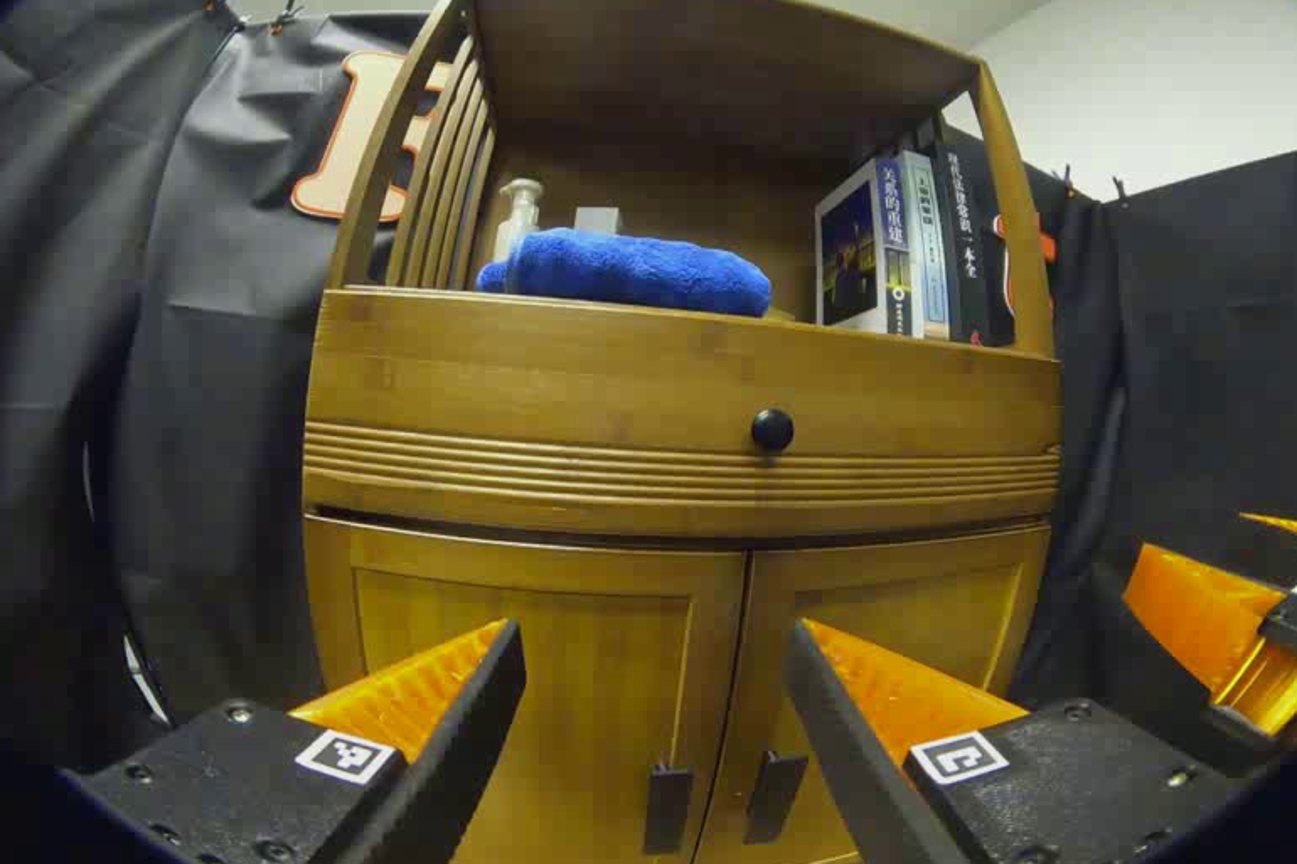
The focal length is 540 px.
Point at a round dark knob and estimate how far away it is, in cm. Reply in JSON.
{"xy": [773, 432], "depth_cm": 28.6}
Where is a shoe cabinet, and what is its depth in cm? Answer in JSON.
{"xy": [686, 442], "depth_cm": 28.5}
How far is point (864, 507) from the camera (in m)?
0.296
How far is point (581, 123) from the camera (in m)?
0.666
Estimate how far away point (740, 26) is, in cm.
43.9
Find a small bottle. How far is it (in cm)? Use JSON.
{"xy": [517, 213], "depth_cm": 54.1}
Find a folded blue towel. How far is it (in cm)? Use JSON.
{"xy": [625, 268], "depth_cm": 33.0}
